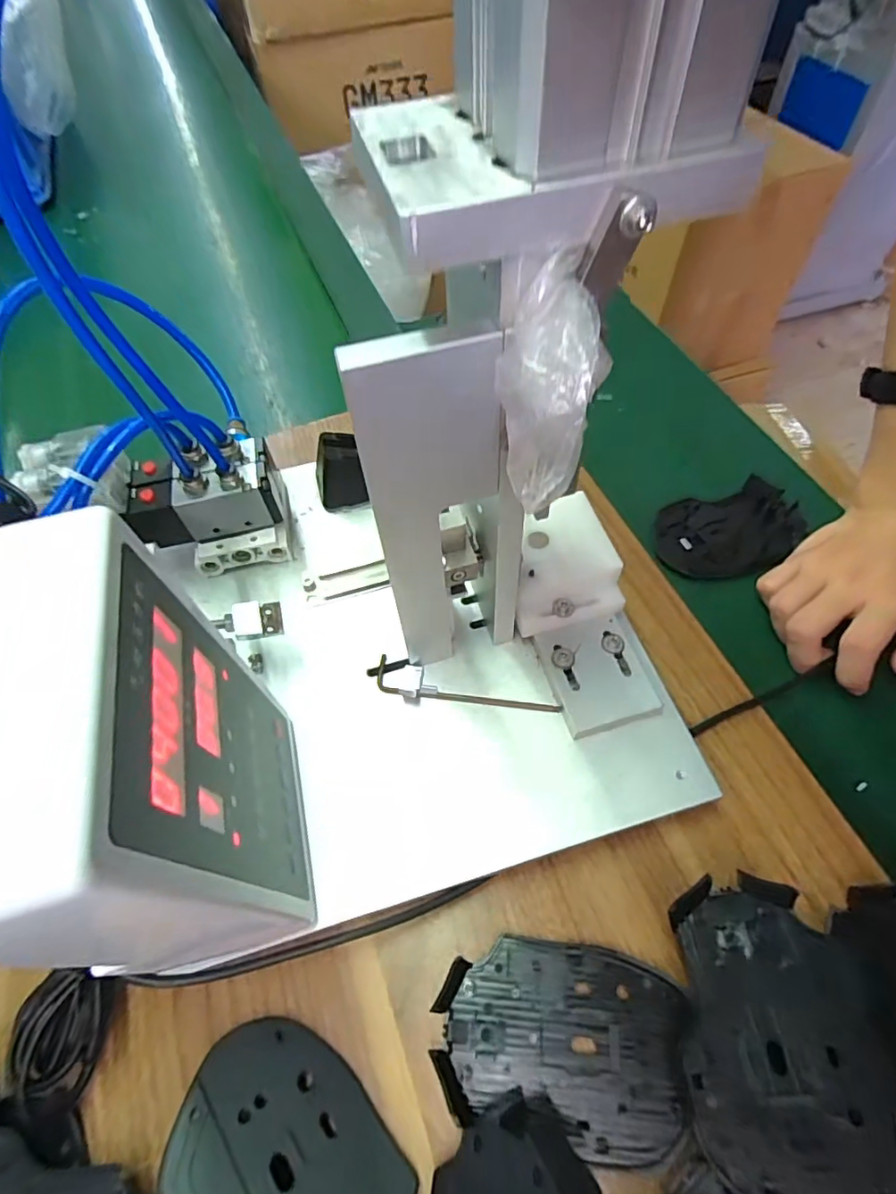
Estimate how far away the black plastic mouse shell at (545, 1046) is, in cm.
25.4
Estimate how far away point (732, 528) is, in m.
0.418
